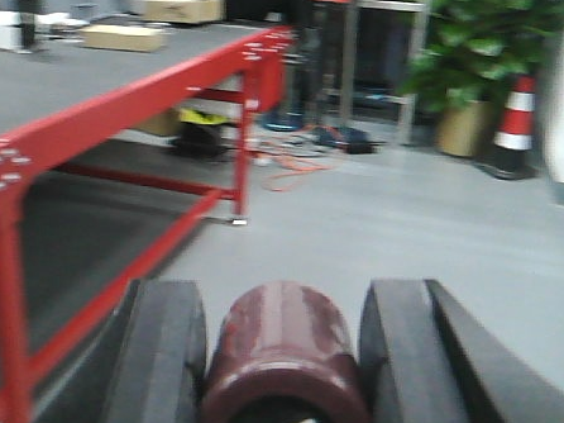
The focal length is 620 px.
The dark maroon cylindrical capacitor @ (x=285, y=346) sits 10 centimeters from the camera.
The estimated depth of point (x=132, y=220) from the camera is 264 centimeters.
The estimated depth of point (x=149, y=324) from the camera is 10 centimeters.
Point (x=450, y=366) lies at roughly 9 centimeters from the camera.
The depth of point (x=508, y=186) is 325 centimeters.
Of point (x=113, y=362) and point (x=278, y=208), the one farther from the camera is point (x=278, y=208).
